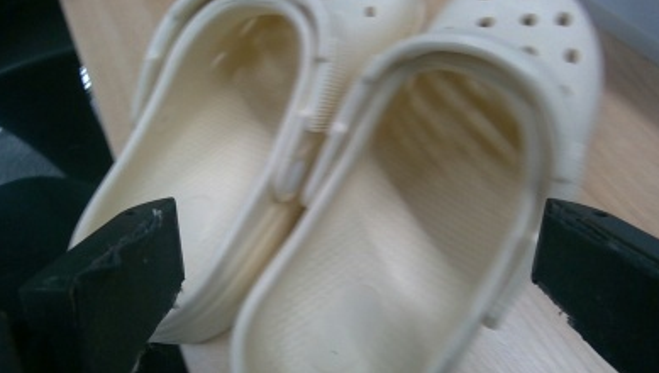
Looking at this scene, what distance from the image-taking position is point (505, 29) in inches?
7.12

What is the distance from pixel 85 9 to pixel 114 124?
132 mm

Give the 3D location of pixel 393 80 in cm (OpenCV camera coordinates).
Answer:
(2.3, -3.8, 13.2)

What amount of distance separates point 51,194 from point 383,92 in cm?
29.2

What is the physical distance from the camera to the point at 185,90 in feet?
0.614

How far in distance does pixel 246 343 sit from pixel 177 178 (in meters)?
0.091

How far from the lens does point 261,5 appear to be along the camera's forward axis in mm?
149

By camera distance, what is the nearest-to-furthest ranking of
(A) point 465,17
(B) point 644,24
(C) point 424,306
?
(C) point 424,306, (A) point 465,17, (B) point 644,24

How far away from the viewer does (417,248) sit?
178mm

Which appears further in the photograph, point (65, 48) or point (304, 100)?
point (65, 48)

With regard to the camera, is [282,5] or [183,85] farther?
[183,85]

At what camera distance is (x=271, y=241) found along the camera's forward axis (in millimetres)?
172

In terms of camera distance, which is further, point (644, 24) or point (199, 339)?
point (644, 24)

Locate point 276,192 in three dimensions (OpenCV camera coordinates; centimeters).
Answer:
(-2.2, 0.3, 15.7)

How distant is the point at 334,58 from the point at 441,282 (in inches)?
4.32

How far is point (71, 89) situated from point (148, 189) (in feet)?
0.822

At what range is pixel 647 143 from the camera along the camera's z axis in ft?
0.713

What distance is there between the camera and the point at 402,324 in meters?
0.164

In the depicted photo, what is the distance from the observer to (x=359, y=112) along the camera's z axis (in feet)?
0.452

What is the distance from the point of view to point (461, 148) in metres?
0.195

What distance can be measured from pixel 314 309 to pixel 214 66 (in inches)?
5.63

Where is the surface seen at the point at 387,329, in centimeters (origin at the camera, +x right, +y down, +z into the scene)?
(2.6, 6.4, 16.3)

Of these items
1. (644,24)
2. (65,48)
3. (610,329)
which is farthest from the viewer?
(65,48)
